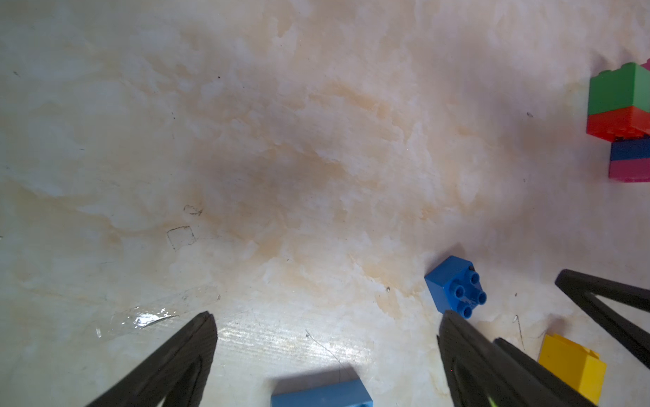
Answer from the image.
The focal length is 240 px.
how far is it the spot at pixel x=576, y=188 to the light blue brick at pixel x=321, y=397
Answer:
12.1 in
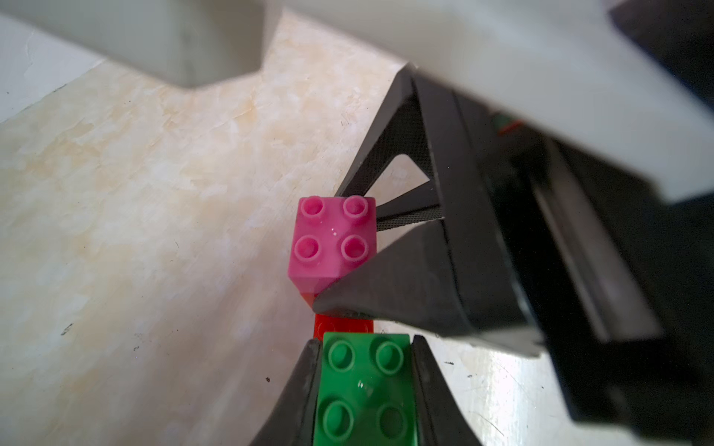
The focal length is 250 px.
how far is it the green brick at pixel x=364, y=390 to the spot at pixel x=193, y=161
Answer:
11.2 in
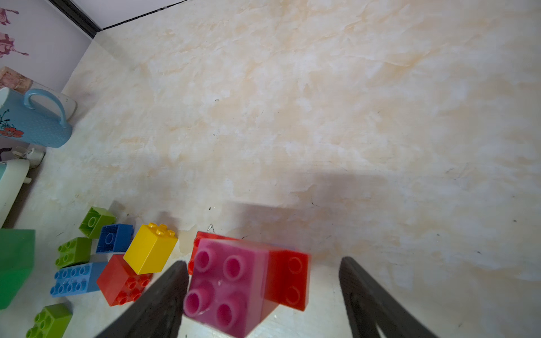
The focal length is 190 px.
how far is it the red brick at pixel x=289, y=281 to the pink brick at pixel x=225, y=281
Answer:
2.3 in
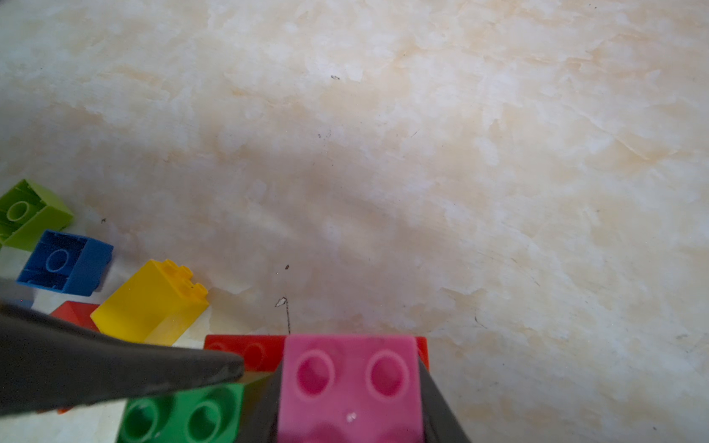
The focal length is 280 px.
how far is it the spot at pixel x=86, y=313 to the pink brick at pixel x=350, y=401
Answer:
7.0 in
